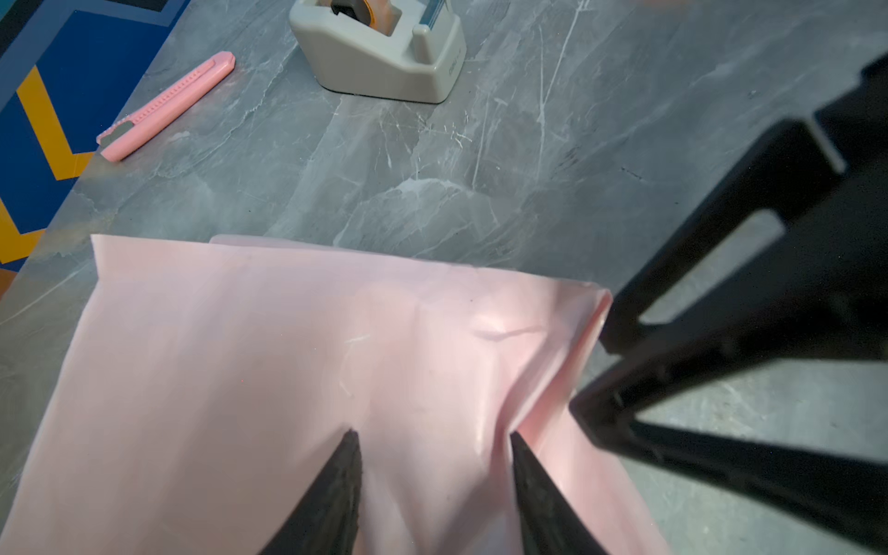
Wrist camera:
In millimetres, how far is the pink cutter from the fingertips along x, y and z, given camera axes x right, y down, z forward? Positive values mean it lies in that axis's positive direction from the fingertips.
[-259, -175, 185]
